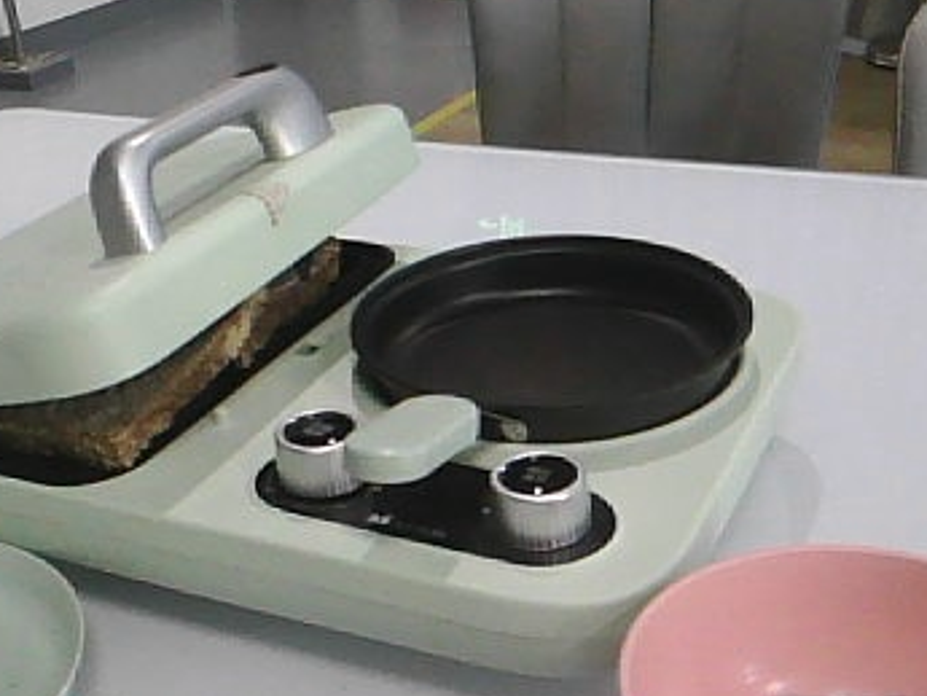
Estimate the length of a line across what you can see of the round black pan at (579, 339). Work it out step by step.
True span ≈ 15.7 cm
Edge pixels: (353, 338), (745, 338)
Apparent span = 745 - 353 = 392 px
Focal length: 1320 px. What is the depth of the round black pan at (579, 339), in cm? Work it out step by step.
Distance from the camera = focal length × true span / apparent span = 1320 × 15.7 / 392 = 52.9 cm
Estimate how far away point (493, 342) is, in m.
0.574
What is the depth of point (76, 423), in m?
0.486
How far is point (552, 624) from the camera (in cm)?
41.0
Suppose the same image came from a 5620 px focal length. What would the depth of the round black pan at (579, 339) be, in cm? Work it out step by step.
Distance from the camera = focal length × true span / apparent span = 5620 × 15.7 / 392 = 225.1 cm
